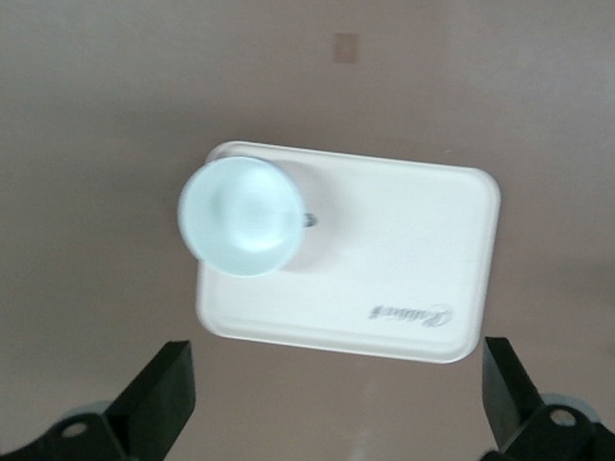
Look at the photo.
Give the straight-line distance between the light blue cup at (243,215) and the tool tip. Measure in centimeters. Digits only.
36.5
